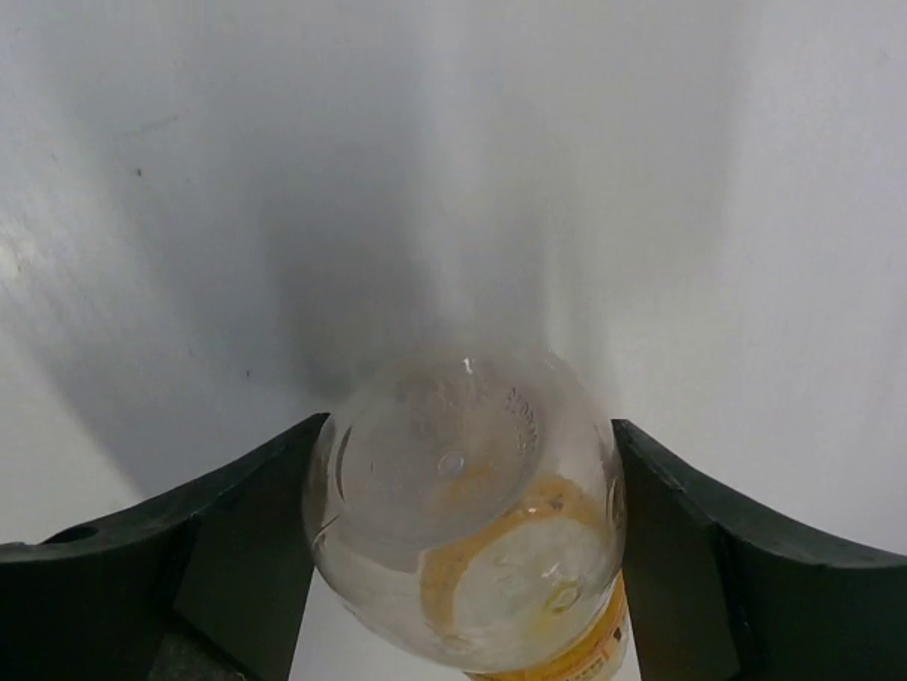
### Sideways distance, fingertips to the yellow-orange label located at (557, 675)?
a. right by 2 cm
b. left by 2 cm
a. right by 2 cm

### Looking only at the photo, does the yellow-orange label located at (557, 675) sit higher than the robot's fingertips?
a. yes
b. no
b. no

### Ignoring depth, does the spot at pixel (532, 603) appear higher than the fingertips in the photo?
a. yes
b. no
b. no

